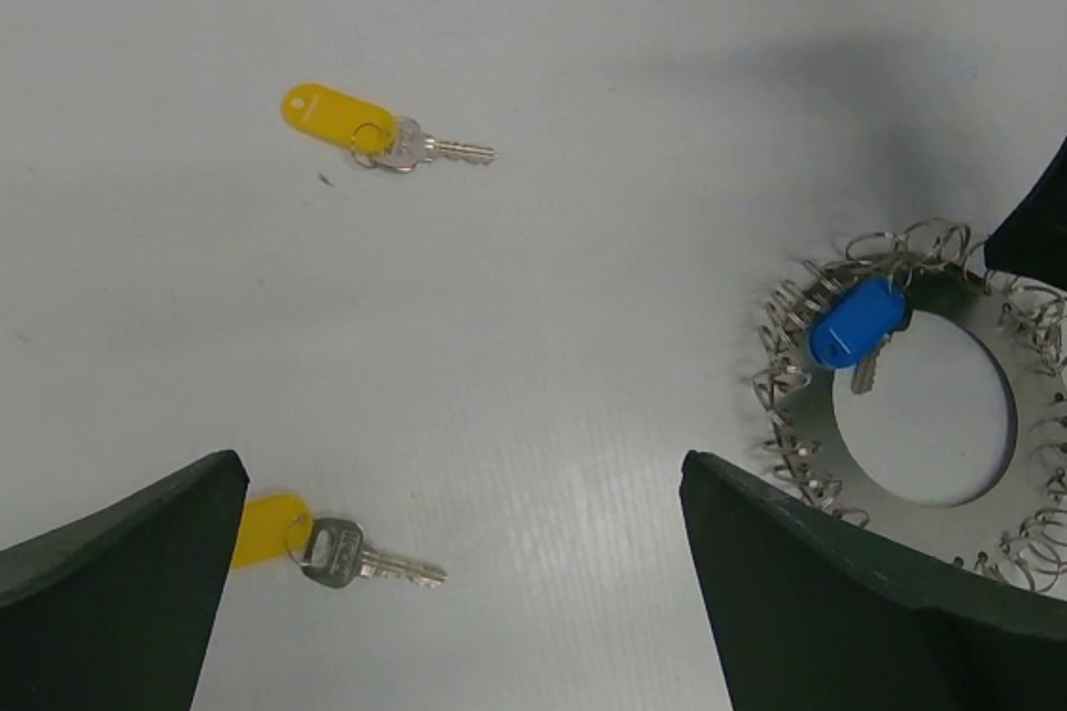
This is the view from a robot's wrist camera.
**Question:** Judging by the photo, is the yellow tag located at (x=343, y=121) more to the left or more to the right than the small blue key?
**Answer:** Left.

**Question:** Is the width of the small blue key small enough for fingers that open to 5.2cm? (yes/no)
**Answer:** Yes.

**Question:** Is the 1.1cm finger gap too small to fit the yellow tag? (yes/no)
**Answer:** Yes.

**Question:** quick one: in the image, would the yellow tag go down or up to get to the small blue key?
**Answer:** Down.

